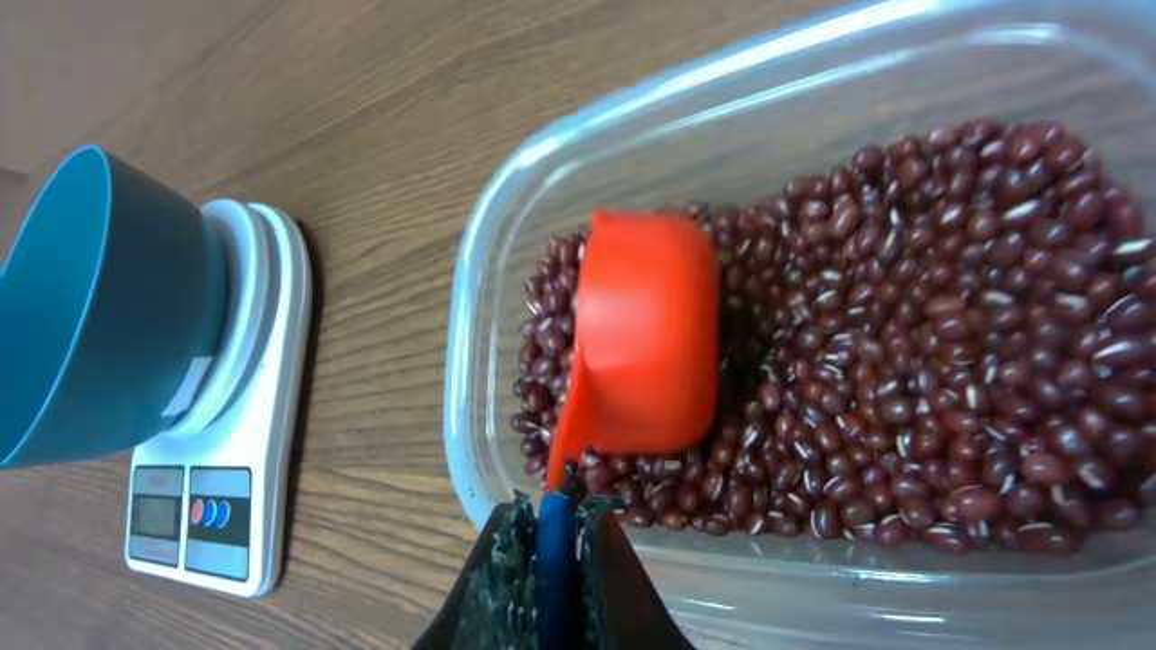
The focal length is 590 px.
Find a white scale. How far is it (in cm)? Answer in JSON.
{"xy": [210, 468], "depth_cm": 31.6}
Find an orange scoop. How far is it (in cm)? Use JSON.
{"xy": [643, 380], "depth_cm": 12.9}
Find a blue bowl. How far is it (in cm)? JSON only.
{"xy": [114, 297], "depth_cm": 25.0}
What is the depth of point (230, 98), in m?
0.49
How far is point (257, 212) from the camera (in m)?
0.34
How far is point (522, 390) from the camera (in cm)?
16.2
